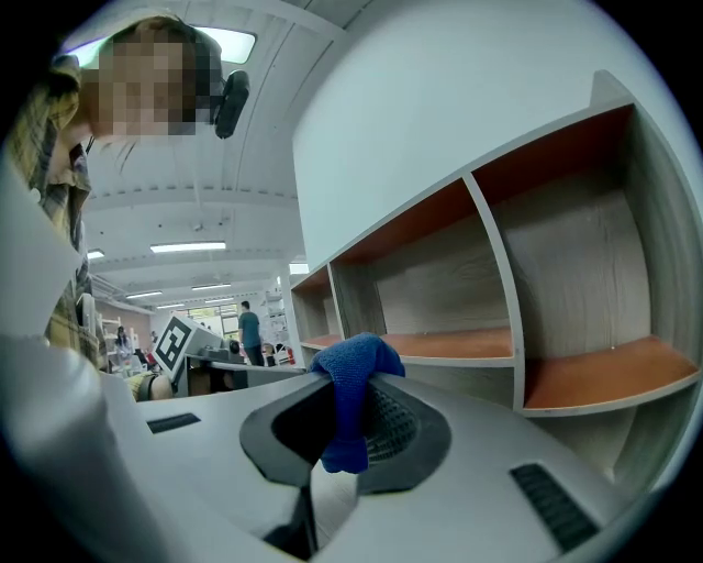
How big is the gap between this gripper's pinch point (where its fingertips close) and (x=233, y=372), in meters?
0.119

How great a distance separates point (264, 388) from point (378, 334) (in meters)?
0.370

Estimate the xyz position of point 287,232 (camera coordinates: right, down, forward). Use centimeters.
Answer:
(-128.0, -103.2, 307.6)

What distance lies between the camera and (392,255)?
0.399 meters

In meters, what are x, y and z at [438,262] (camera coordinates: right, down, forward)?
(0.176, -0.045, 0.311)

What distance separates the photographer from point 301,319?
618 mm

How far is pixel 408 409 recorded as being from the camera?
6.0 cm

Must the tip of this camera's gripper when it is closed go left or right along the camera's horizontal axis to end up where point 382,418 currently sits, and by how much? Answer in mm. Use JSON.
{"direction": "right", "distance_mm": 24}

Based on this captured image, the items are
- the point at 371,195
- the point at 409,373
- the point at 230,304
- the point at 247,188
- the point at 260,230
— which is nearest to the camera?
the point at 409,373

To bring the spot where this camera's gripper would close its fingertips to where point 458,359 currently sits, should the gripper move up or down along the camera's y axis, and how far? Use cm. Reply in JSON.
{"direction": "down", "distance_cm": 3.8}

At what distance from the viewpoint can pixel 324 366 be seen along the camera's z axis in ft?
0.313

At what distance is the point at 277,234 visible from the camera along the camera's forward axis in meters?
3.043

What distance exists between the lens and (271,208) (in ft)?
7.063

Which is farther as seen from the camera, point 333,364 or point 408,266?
point 408,266

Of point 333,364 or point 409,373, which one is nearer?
point 333,364

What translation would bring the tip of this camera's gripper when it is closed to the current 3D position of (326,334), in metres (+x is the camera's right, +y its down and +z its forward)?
(-0.096, 0.153, 0.554)

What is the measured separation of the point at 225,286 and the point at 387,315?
4730 millimetres

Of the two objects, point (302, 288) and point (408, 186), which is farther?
point (302, 288)

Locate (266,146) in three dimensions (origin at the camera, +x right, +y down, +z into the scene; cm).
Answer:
(-89.2, -144.0, 131.8)

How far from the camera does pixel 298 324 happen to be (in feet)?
1.990

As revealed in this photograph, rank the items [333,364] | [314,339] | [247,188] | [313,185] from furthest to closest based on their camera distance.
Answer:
[247,188] → [313,185] → [314,339] → [333,364]

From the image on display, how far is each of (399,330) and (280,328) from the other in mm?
4277

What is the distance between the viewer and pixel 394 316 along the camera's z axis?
1.352ft

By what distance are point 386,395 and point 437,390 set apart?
27 mm

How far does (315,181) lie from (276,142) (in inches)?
52.28

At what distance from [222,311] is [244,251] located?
1.869m

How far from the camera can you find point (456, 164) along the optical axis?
0.835 ft
